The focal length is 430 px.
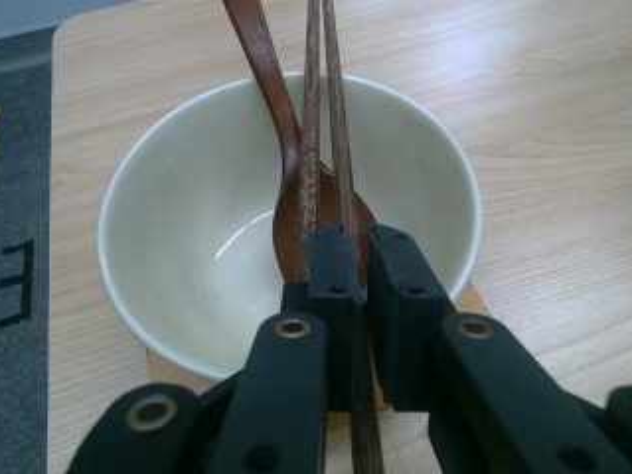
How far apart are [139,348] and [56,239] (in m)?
0.080

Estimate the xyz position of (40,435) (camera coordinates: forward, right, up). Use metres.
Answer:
(0.742, -0.483, -0.348)

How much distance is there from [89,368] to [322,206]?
121 millimetres

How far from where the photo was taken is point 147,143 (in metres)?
0.153

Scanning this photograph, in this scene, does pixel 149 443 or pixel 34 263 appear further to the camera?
pixel 34 263

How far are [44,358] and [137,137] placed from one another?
2.486 feet

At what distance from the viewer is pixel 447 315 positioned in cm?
7.6

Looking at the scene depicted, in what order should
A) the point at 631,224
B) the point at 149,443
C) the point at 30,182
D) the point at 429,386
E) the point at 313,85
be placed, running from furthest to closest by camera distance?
the point at 30,182
the point at 631,224
the point at 313,85
the point at 429,386
the point at 149,443

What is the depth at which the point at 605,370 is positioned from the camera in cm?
17.0

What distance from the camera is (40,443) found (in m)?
0.736

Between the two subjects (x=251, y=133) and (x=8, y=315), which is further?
(x=8, y=315)

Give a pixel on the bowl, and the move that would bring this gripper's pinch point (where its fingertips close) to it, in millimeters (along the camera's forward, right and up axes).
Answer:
(190,216), offset (61, -60, 16)

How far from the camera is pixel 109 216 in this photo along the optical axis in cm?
13.6

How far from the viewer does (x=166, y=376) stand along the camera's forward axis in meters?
0.174

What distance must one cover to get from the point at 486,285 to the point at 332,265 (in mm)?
128

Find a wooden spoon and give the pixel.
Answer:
(259, 60)

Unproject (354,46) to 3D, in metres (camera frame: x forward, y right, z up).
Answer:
(0.290, 0.026, 0.129)

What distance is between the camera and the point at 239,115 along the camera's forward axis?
17.2 centimetres

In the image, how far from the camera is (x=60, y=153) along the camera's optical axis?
249mm
